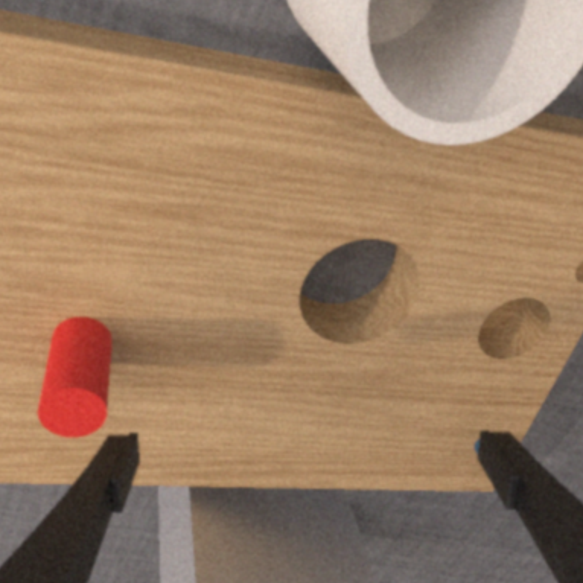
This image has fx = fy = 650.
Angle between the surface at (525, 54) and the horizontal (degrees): 89°
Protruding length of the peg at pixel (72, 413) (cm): 3 cm
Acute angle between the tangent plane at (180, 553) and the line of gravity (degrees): 0°
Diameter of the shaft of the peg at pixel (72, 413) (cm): 2 cm
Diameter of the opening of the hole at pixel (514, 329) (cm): 3 cm
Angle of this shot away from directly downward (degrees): 35°
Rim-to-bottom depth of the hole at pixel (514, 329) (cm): 2 cm
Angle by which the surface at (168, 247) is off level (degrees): 0°
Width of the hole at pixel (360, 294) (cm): 4 cm
